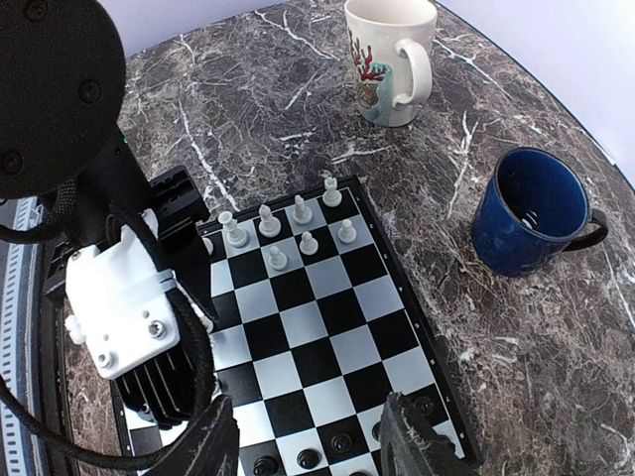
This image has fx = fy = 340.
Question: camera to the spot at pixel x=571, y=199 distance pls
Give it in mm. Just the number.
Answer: 226

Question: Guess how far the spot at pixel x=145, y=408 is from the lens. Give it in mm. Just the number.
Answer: 107

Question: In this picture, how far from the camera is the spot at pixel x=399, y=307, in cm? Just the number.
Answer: 26.1

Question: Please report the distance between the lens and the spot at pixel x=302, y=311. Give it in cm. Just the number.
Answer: 26.8

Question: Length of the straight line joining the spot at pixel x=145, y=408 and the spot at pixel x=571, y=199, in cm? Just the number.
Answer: 32.0

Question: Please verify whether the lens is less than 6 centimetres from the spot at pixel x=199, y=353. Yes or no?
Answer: no

